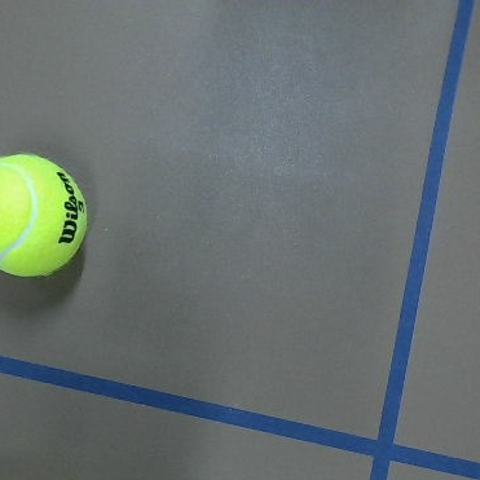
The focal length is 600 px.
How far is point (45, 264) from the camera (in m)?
0.33
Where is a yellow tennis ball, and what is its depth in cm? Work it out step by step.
Position in the image: (22, 206)
Edges: (23, 154), (23, 276)
Size in pixels = 276 - 154 = 122 px
Real size: about 6.7 cm
Distance = focal length * real size / size in pixels = 600 * 6.7 / 122 = 33.0 cm
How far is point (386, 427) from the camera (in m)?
0.36
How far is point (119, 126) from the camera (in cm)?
38.9
